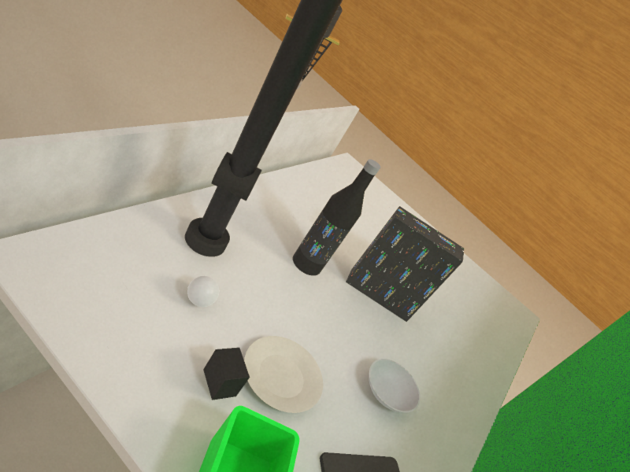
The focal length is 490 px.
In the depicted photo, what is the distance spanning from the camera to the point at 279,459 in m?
0.71

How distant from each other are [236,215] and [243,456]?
22.54 inches

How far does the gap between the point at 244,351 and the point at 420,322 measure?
49.7 centimetres

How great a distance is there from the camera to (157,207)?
3.404 feet

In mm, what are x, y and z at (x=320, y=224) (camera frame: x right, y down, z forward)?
(13, -25, 1048)

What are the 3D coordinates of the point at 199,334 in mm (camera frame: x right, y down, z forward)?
(-202, 173, 851)

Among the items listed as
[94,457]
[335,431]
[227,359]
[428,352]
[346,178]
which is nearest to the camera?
[227,359]

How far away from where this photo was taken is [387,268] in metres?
1.11

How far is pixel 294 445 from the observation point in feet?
2.22

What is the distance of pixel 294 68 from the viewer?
2.432ft

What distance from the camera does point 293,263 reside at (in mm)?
1118

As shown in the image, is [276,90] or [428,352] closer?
[276,90]

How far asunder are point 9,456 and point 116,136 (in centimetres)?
82.8

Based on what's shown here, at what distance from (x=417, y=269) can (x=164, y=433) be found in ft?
2.06

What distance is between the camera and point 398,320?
3.778 feet

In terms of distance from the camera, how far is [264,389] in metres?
0.82

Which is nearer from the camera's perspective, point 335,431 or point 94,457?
point 335,431
